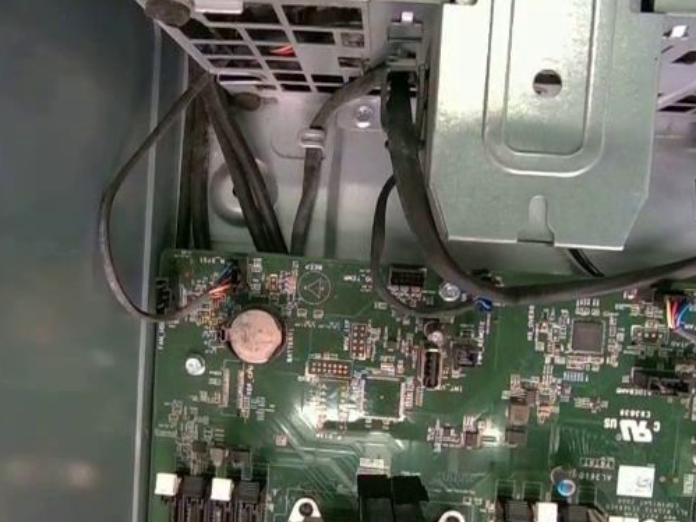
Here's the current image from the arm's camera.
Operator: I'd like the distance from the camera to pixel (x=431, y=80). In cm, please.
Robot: Around 12.9cm.
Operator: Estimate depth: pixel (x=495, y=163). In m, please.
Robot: Approximately 0.122m.
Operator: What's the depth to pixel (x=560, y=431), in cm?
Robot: Roughly 20.5cm.
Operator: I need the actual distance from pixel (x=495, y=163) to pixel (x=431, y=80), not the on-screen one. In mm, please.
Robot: About 26mm.
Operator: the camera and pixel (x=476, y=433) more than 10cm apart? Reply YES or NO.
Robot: YES
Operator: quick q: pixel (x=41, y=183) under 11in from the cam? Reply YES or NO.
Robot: YES
